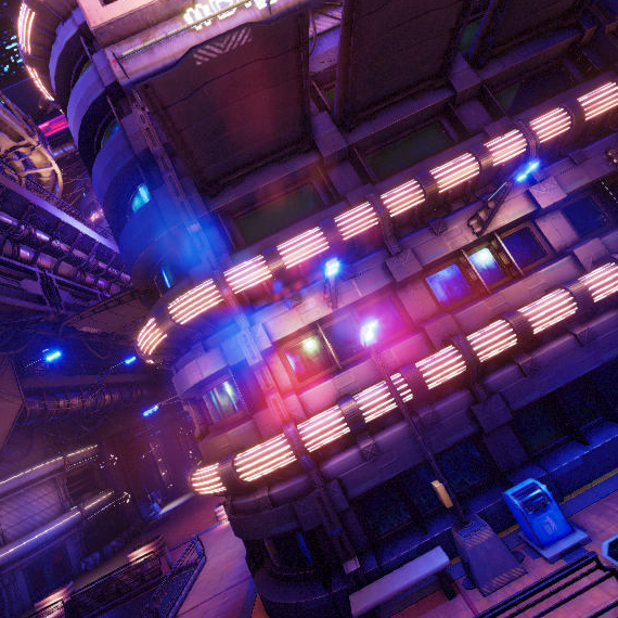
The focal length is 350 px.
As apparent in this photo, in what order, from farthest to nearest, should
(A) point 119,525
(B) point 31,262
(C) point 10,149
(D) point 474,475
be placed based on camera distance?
(A) point 119,525 > (C) point 10,149 > (B) point 31,262 > (D) point 474,475

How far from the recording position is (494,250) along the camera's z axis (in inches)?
439

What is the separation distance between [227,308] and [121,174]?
21.2 ft

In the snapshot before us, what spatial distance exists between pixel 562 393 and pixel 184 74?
42.8 feet

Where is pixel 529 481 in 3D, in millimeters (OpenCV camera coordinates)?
(5237, 4106, 8623)

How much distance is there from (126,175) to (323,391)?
9963 millimetres

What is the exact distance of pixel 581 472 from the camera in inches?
376

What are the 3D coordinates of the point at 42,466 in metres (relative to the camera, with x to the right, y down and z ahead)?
(-21.63, 12.75, 27.83)

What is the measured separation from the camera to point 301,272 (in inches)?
402

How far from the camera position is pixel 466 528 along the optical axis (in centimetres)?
832

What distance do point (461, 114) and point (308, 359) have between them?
983 centimetres

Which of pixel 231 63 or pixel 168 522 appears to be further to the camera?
pixel 168 522

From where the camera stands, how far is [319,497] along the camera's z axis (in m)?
9.27

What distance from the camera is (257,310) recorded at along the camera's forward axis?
34.4ft

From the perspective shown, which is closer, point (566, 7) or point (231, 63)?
point (231, 63)

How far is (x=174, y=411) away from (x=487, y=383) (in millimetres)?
36170

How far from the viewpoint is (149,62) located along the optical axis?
10728 millimetres

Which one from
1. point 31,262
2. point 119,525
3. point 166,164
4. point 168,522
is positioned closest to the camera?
point 166,164

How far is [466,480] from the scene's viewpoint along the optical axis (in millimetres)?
10209

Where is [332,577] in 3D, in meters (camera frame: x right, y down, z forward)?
(0.59, 7.01, 9.37)

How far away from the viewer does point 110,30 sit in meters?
10.4

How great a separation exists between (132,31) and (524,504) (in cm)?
1735

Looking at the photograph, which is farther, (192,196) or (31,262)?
(31,262)
